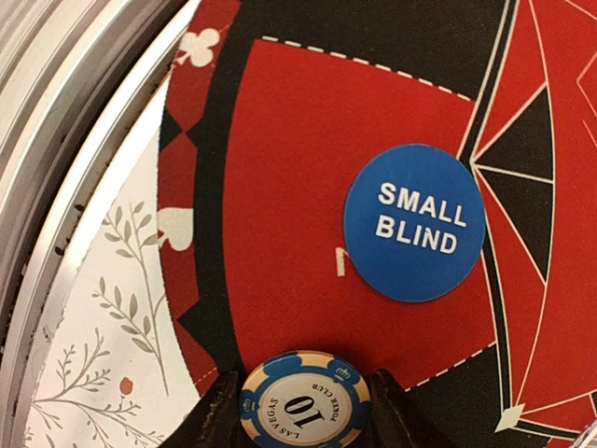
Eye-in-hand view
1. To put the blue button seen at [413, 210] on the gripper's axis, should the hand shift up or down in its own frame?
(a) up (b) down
(a) up
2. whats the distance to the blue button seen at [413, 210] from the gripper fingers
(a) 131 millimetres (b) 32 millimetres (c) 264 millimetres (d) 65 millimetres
(d) 65 millimetres
